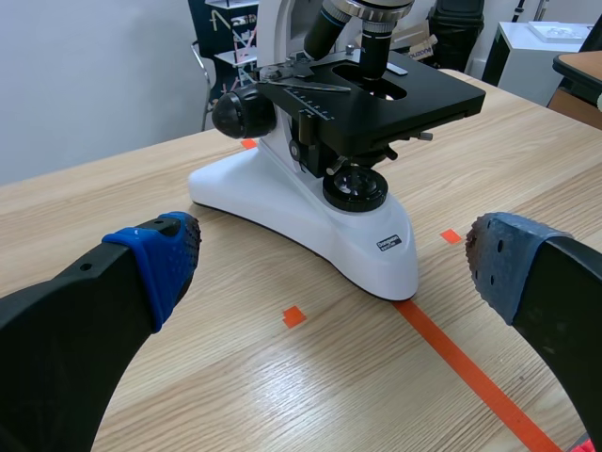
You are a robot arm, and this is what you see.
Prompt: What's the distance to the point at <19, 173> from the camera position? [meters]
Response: 1.267 m

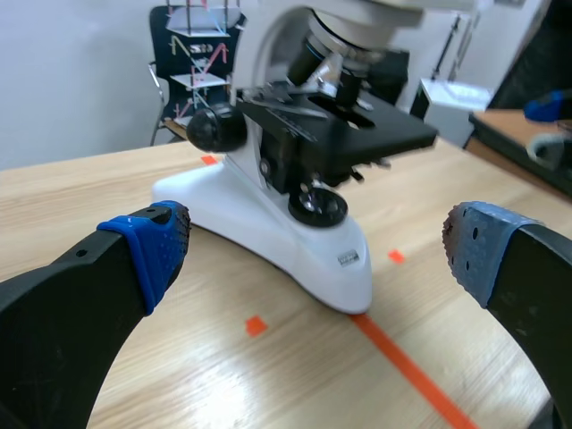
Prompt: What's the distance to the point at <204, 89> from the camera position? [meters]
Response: 1.262 m

